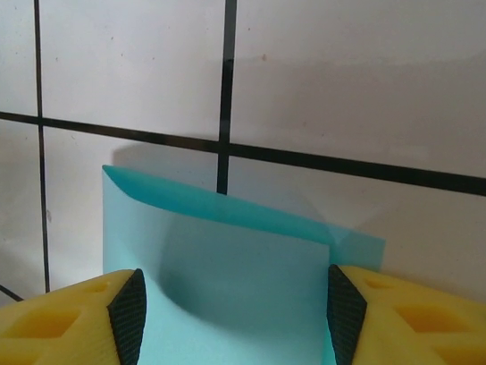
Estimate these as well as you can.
[request] How far forward must the end effector still travel before its fingertips draw even with the paper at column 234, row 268 (m)?
[reply] 0.012 m
